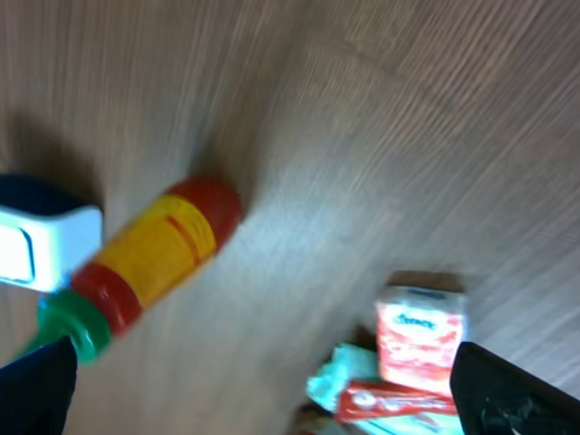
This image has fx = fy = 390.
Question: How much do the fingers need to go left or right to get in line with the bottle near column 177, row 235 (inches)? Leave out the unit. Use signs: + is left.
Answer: 2.2

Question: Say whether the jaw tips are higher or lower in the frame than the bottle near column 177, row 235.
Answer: lower

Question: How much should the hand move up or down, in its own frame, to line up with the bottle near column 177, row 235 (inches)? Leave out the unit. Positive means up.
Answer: -1.7

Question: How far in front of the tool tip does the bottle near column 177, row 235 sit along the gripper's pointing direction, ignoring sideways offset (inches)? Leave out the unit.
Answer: 5.9

